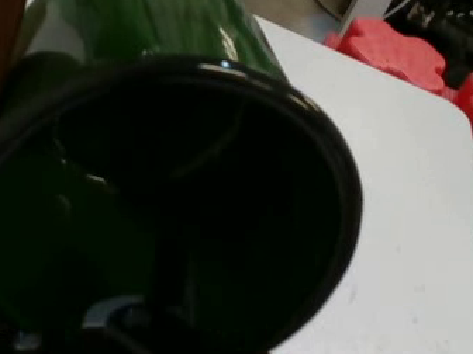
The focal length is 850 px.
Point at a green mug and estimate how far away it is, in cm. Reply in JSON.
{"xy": [155, 166], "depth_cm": 26.2}
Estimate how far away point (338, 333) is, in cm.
51.9
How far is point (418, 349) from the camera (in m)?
0.534
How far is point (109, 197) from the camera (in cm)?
25.5
